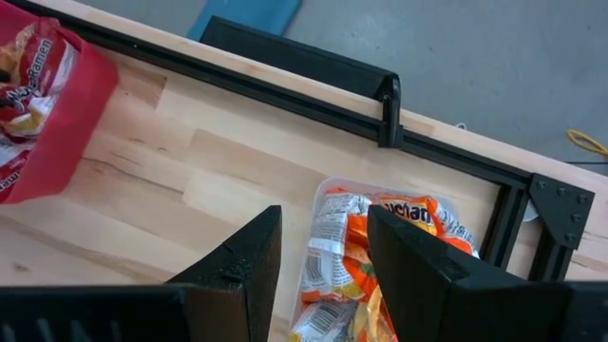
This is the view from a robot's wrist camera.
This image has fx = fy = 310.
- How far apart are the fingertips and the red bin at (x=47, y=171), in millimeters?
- ~353 millimetres
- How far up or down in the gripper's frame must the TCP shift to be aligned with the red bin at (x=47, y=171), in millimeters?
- Down by 59 millimetres
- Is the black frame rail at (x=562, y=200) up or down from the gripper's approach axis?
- Down
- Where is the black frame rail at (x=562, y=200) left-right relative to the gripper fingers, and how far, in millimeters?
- Right by 248 millimetres
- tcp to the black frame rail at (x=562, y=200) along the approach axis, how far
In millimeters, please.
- ~179 millimetres
